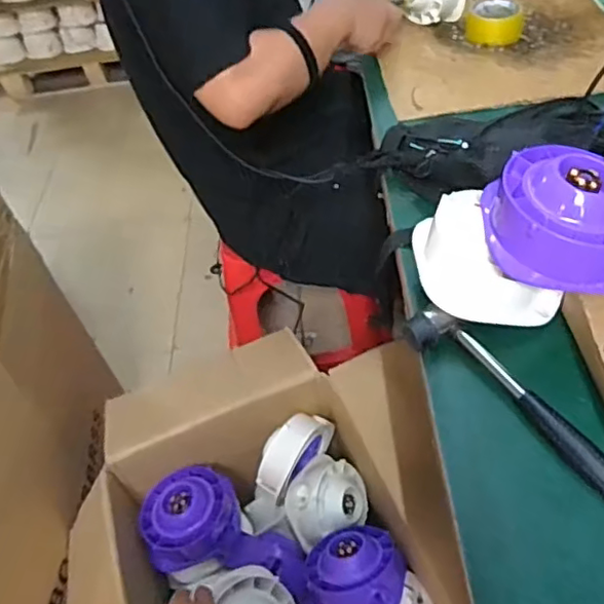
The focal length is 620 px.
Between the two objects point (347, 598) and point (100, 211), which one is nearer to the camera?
point (347, 598)

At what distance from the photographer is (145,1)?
0.739m

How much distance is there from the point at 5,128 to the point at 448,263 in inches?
80.13

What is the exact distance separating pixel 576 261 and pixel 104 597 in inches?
28.21

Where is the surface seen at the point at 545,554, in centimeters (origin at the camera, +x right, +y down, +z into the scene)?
(17.5, 18.0, 44.0)

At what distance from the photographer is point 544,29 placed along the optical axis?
0.938 m

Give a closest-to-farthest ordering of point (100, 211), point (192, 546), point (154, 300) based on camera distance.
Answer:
point (192, 546)
point (154, 300)
point (100, 211)

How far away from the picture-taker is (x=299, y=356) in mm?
1029

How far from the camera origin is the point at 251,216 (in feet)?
3.274

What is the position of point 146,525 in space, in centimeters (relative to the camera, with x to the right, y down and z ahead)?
(-21.7, 31.5, 93.9)

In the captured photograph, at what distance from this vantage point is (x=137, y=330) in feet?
5.344

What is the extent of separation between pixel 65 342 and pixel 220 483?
337 mm

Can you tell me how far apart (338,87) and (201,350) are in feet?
2.405

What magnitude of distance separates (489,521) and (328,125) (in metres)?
0.784

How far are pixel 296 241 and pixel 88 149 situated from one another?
52.79 inches

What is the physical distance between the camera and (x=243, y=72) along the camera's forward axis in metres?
0.734

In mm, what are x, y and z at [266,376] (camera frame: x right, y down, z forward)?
(-54, 119, 1032)

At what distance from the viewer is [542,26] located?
3.099 ft

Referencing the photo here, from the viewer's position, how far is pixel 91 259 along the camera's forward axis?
6.066 ft

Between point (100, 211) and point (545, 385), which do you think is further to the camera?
point (100, 211)

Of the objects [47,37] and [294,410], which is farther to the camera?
[47,37]

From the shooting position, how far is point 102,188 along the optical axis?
6.509ft

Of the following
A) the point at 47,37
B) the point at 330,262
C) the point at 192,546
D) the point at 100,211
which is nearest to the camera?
the point at 192,546
